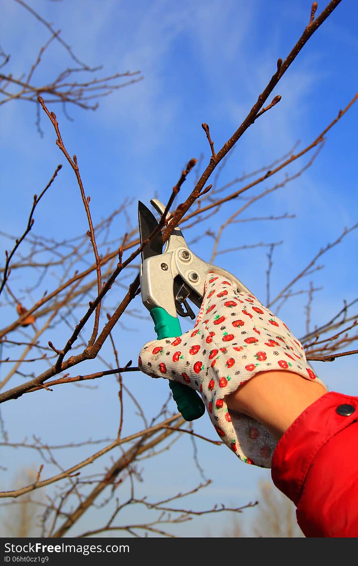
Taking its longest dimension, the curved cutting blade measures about 0.054 metres.
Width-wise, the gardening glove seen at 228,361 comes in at 0.123 metres.
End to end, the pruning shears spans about 0.205 metres.
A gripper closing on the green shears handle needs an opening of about 0.021 metres.
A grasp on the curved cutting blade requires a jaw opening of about 0.020 metres.
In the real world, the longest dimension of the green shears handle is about 0.100 metres.
